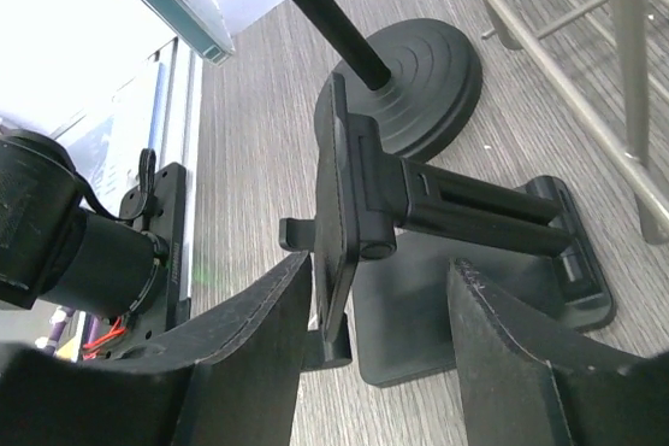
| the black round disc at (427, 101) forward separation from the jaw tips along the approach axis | 13 cm. |
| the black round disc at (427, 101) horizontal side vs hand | Right. |
